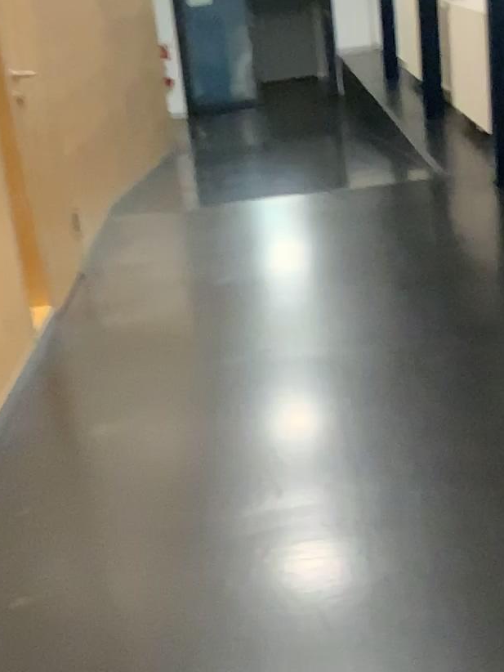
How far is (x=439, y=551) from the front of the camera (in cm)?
316

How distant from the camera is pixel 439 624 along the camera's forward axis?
2811 millimetres

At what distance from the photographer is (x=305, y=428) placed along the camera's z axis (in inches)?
162

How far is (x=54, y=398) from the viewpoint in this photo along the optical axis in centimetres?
472

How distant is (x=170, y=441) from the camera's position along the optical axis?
4165 mm

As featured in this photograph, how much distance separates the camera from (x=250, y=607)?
2998 millimetres
